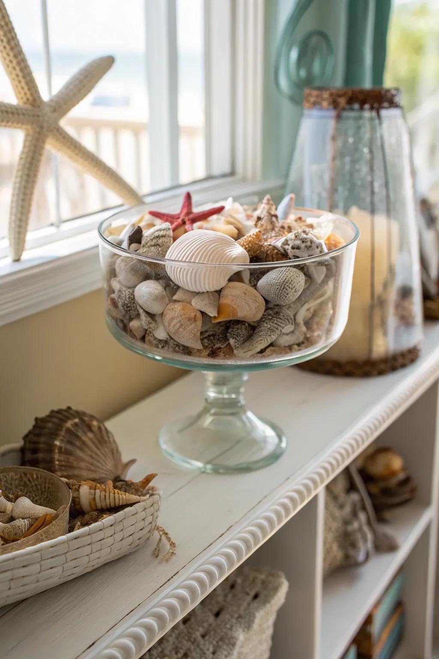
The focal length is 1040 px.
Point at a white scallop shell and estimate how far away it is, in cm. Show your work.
Location: (206, 255)
Opposite edges: (166, 267), (246, 252)
Size in the image = sqrt((246 - 166)^2 + (267 - 252)^2) = 81 px
Physical size: about 6.4 cm
Depth = focal length * physical size / size in the image = 1040 * 6.4 / 81 = 82.2 cm
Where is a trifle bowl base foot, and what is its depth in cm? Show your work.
Location: (223, 431)
Opposite edges: (160, 433), (281, 431)
Size in the image = sqrt((281 - 160)^2 + (433 - 431)^2) = 121 px
Physical size: about 11.4 cm
Depth = focal length * physical size / size in the image = 1040 * 11.4 / 121 = 98.0 cm
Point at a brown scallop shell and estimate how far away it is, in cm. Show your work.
Location: (74, 447)
Opposite edges: (27, 433), (131, 465)
Size in the image = sqrt((131 - 27)^2 + (465 - 433)^2) = 109 px
Physical size: about 9.1 cm
Depth = focal length * physical size / size in the image = 1040 * 9.1 / 109 = 86.8 cm
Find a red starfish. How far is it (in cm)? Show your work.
Location: (185, 214)
Opposite edges: (152, 217), (223, 210)
Size in the image = sqrt((223 - 152)^2 + (217 - 210)^2) = 71 px
Physical size: about 6.1 cm
Depth = focal length * physical size / size in the image = 1040 * 6.1 / 71 = 89.4 cm
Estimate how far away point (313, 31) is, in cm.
120.6
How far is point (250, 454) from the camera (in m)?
0.96
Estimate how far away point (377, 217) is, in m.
1.09
